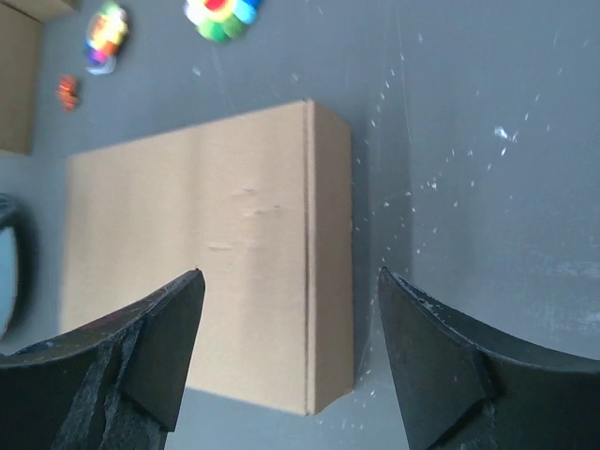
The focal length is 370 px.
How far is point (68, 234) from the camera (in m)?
0.333
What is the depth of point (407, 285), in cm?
12.6
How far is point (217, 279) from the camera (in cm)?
24.0
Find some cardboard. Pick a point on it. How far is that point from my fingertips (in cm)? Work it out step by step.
Where the fingertips would meet: pixel (290, 278), depth ≈ 14.9 cm
Cardboard: pixel (240, 199), depth ≈ 23.5 cm
Forward = object depth − fingertip depth = 23.5 − 14.9 = 8.6 cm
Right of the fingertips ≈ -3.4 cm
Down from the fingertips ≈ -3.9 cm
Distance = √(forward² + right² + down²) = √(8.6² + (-3.4)² + (-3.9)²) = 10.0 cm
